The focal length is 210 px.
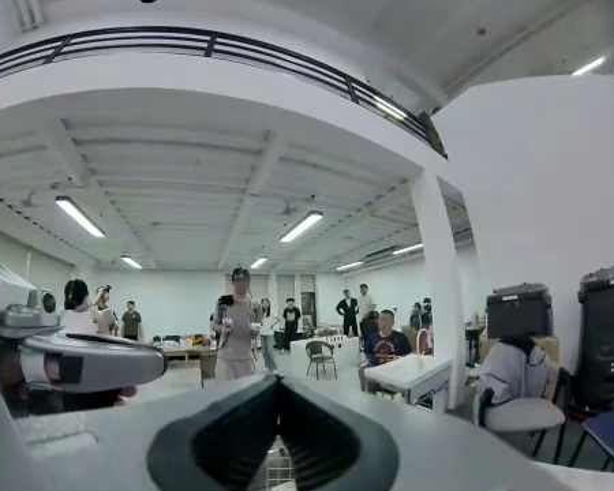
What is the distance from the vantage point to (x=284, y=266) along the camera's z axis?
5.437m

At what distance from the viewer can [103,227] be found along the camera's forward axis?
2.537 metres

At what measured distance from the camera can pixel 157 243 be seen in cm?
366.8

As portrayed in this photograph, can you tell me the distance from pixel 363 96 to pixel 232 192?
2.012 meters

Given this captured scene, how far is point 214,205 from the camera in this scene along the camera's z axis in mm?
2726

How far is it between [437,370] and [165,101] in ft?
8.979

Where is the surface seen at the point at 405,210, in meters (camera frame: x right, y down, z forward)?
(1.762, -0.641, 3.579)

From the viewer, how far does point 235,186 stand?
93.94 inches

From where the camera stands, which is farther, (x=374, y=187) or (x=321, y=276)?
(x=321, y=276)

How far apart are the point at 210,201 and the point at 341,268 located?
3740 millimetres

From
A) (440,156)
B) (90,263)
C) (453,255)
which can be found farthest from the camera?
(90,263)

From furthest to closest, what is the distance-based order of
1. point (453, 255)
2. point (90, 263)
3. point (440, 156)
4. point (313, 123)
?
point (90, 263) > point (440, 156) > point (453, 255) > point (313, 123)

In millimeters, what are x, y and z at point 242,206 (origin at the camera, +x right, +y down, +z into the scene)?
(-859, -539, 2674)

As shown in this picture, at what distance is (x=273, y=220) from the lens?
3445mm

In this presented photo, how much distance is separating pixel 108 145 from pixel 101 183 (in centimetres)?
72.1

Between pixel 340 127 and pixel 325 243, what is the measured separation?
316.1cm

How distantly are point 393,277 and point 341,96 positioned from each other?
470.1 centimetres

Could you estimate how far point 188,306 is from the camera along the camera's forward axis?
490.6 cm

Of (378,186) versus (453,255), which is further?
(378,186)

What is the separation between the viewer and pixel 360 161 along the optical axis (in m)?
2.265

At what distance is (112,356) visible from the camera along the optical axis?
89 mm

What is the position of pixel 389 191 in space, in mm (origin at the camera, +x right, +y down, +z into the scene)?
(1195, -789, 2931)

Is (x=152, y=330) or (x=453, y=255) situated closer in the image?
(x=453, y=255)
